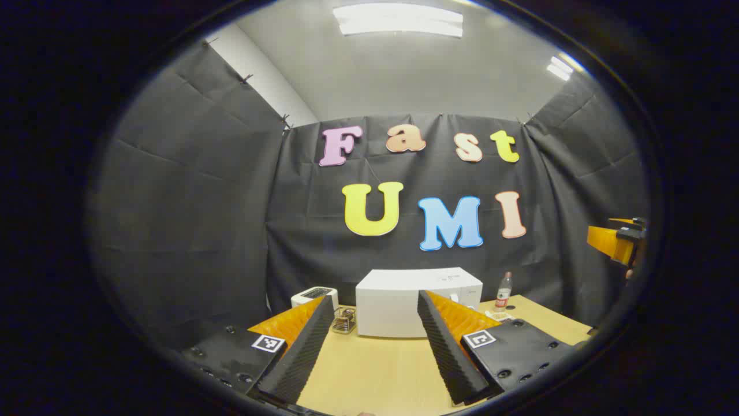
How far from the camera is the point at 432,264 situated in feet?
3.008

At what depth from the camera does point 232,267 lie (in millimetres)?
715

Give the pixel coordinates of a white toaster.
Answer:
(314, 294)

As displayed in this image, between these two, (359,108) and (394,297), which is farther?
(359,108)

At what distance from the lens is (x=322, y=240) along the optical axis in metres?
0.993

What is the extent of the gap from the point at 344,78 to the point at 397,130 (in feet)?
5.770

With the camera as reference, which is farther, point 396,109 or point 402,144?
point 396,109

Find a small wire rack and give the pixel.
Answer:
(344, 320)

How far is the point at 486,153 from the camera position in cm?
102.4

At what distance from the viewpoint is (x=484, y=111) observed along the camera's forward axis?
1973mm

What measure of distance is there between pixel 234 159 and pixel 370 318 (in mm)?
1141

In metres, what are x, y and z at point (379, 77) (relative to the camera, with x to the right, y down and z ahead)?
(0.123, -2.070, 1.888)

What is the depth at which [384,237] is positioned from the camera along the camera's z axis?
976 mm

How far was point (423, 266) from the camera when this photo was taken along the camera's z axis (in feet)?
3.022

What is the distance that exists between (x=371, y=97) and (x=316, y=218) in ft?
7.745

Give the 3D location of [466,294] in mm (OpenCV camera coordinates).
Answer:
(324, 319, 502)

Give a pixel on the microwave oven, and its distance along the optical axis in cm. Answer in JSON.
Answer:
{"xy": [396, 305], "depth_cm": 55.0}

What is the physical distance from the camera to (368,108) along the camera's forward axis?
251.2cm

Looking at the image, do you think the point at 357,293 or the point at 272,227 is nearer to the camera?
the point at 357,293

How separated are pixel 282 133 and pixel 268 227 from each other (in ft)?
2.862

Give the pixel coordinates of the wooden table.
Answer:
(375, 370)
